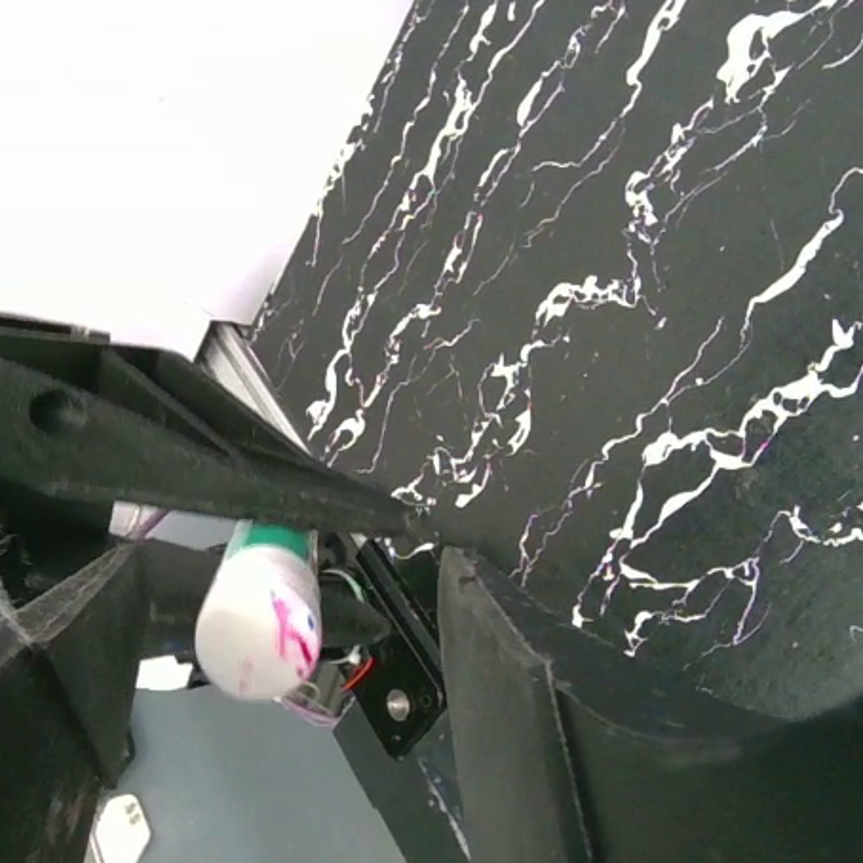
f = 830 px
Prompt: The glue stick at (x=261, y=607) width?
Response: The physical width of the glue stick at (x=261, y=607) comes out to 20 millimeters.

Prompt: What's the distance to the glue stick at (x=261, y=607) from the camera position?
Response: The depth at the glue stick at (x=261, y=607) is 134 millimeters.

